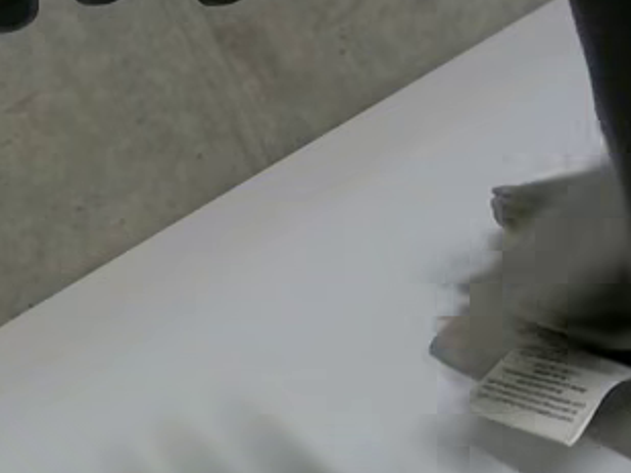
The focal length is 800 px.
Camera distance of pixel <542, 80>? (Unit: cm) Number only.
57.5
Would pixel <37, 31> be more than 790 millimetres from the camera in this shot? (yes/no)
no
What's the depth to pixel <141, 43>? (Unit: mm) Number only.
637
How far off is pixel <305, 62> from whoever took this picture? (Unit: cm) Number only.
70.0
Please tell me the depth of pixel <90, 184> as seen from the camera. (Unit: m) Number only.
0.634
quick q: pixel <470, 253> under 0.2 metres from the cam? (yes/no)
no
